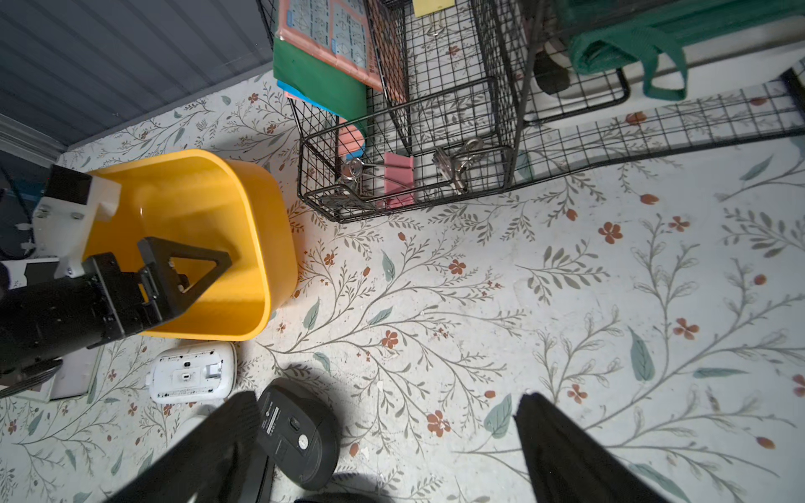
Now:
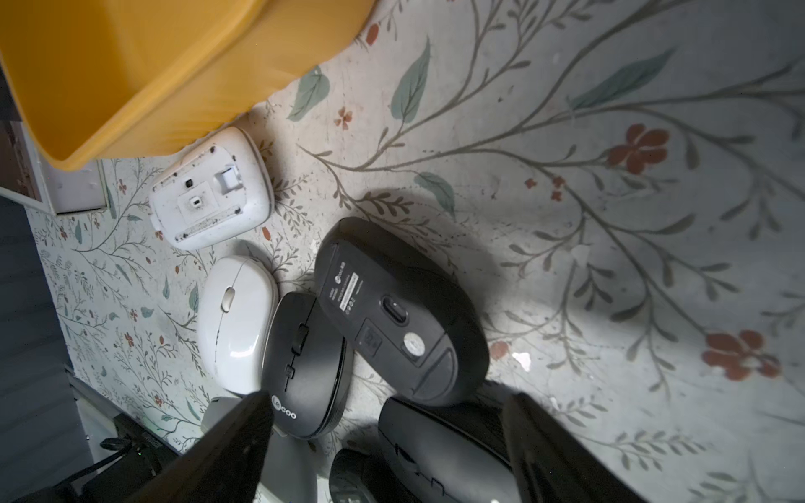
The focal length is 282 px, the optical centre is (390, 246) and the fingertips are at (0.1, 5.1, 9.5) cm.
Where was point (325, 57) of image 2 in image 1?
[276, 302]
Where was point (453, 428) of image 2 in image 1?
out of view
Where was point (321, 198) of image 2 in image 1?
[264, 370]
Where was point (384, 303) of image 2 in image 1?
[290, 421]
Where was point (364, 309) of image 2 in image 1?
[280, 428]
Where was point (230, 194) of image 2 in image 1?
[210, 379]
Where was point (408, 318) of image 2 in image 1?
[301, 427]
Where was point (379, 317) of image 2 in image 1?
[287, 431]
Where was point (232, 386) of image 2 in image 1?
out of view
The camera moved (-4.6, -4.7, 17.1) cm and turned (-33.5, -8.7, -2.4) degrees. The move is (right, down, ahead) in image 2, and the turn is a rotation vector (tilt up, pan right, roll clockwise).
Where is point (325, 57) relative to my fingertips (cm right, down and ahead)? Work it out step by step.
Match in image 1: (276, 302)
Lens distortion: small, but non-square pixels can throw off triangulation
Depth: about 13.9 cm
Right of the camera: about -3.2 cm
Down from the camera: about -8.7 cm
Offset = (right, down, depth) - fingertips = (-3.2, -8.7, 13.9) - (0.1, 5.1, 9.5) = (-3.3, -13.8, 4.4) cm
Is that point where the fingertips would close? no
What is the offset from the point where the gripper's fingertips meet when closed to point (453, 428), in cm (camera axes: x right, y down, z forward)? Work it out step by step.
Match in image 1: out of view, so can't triangulate
Depth: about 13.7 cm
Right of the camera: about 3.1 cm
Down from the camera: about 8.3 cm
Offset = (right, down, depth) - fingertips = (3.1, 8.3, 13.7) - (0.1, 5.1, 9.5) = (3.0, 3.2, 4.2) cm
Is that point where the fingertips would close? no
